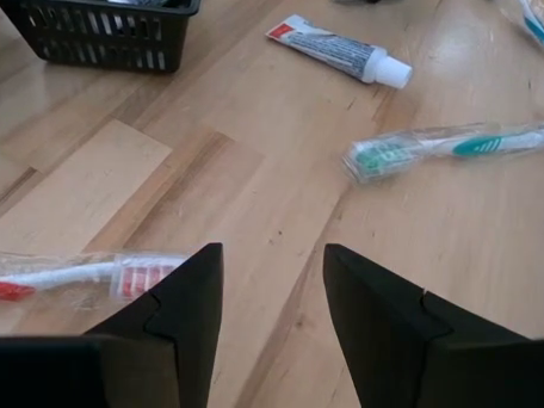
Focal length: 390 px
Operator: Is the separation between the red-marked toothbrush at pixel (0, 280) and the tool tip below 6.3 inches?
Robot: yes
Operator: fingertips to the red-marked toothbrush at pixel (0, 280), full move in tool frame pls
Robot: left by 4.2 inches / down by 1.1 inches / forward by 1.4 inches
